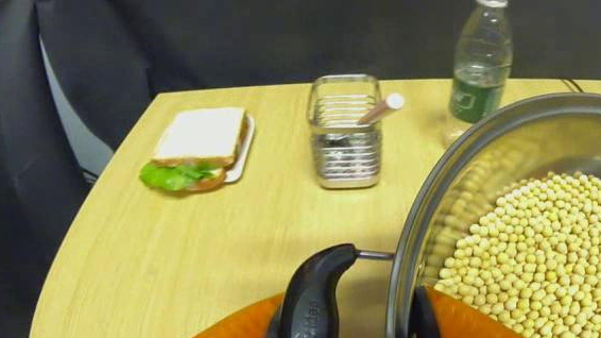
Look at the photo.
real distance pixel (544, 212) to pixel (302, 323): 17.3 centimetres
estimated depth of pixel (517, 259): 16.0 centimetres
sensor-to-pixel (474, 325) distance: 9.4 centimetres
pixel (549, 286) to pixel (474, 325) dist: 9.5 centimetres
